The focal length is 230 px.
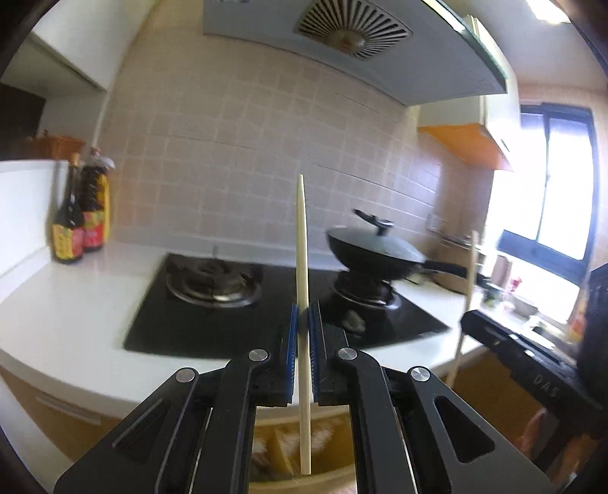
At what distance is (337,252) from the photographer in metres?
0.596

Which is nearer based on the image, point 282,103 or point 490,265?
point 282,103

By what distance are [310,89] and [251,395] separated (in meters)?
0.876

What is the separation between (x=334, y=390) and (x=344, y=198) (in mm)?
846

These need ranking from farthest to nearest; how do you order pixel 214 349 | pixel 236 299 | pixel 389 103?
pixel 389 103, pixel 236 299, pixel 214 349

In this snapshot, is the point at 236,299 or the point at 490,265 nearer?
the point at 236,299

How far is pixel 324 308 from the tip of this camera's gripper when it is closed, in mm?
403

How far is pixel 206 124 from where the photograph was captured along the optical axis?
60.8cm

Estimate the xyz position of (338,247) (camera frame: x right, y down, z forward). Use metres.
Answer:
(0.087, -0.011, 0.583)

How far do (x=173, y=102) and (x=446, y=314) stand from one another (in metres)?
1.110

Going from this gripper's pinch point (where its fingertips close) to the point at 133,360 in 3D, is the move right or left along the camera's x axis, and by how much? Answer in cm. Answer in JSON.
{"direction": "left", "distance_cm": 22.8}

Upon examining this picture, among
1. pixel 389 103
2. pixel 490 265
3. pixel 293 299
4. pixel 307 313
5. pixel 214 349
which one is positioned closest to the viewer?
pixel 307 313

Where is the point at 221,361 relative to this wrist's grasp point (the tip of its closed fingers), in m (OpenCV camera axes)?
(-0.115, 0.119, 0.158)

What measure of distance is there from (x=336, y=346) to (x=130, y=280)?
0.511 metres

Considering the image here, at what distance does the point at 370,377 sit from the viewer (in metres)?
0.064

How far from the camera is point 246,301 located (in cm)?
46.5

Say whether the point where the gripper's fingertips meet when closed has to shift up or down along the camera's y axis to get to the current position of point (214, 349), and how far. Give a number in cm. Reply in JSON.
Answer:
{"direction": "down", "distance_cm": 11.0}

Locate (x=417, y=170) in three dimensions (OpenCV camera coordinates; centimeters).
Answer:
(52.5, -37.8, 94.9)

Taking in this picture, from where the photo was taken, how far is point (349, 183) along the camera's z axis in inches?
33.45

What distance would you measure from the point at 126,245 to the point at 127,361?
0.521 metres

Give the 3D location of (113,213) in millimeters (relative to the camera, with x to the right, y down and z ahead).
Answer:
(-629, -128, 571)

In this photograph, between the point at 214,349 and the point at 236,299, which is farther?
the point at 236,299

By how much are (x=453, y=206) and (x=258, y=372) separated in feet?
4.576

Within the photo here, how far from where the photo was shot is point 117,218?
582mm

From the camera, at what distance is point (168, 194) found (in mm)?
634

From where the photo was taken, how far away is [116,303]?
1.044ft

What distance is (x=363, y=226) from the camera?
3.002 ft
